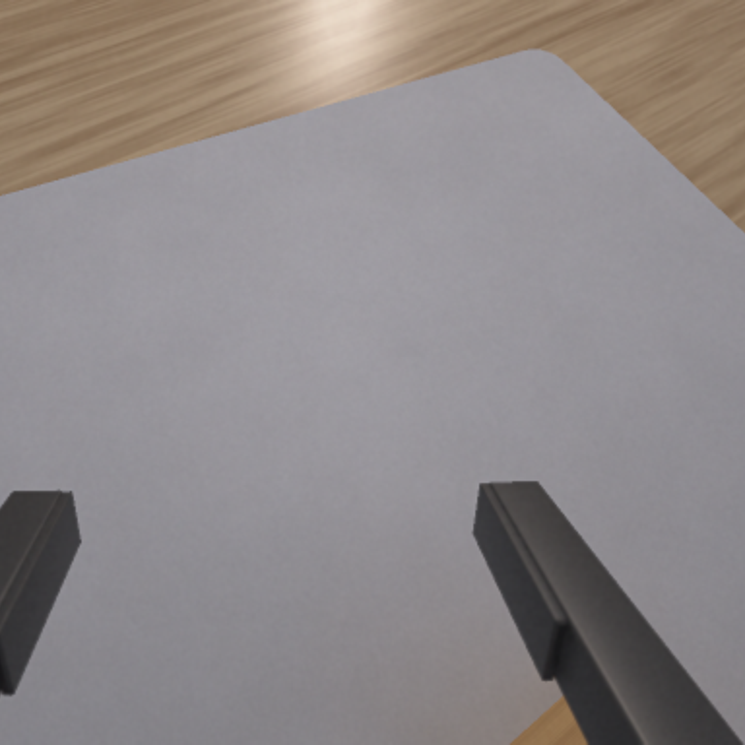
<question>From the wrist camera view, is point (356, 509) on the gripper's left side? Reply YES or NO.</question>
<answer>NO.</answer>
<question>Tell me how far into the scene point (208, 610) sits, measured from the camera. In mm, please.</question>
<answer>135 mm.</answer>
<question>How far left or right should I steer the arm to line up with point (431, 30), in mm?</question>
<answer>65 mm to the right.</answer>
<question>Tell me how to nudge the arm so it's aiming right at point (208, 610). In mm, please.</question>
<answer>16 mm to the left, then 41 mm down.</answer>
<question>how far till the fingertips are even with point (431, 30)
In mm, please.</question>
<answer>199 mm.</answer>
